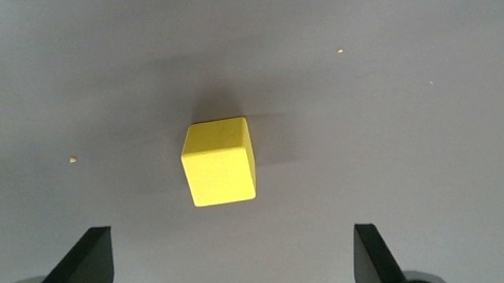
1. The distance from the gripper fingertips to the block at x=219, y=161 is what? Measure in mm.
The fingertips are 147 mm from the block at x=219, y=161.
